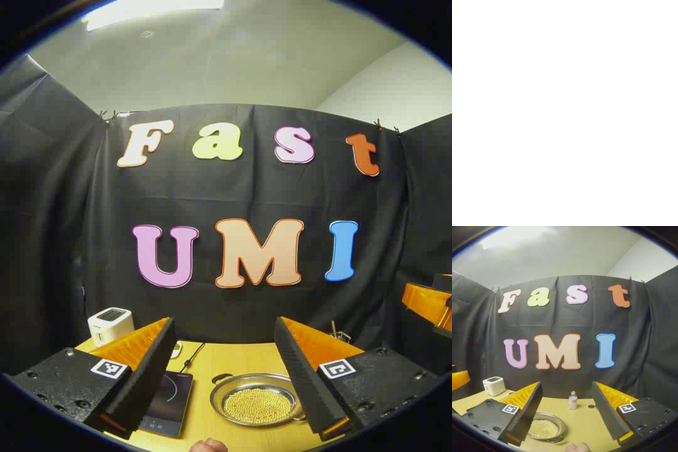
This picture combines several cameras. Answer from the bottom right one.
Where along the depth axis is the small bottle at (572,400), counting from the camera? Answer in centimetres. Close to 57.0 centimetres.
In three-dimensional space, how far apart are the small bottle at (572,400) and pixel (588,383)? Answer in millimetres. Just about 237 millimetres.
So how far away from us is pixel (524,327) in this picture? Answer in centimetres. About 84.0 centimetres from the camera.
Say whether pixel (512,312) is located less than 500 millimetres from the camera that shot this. no
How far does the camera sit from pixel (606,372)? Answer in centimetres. Estimated at 74.5 centimetres.
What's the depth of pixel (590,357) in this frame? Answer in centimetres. I'd say 76.9 centimetres.
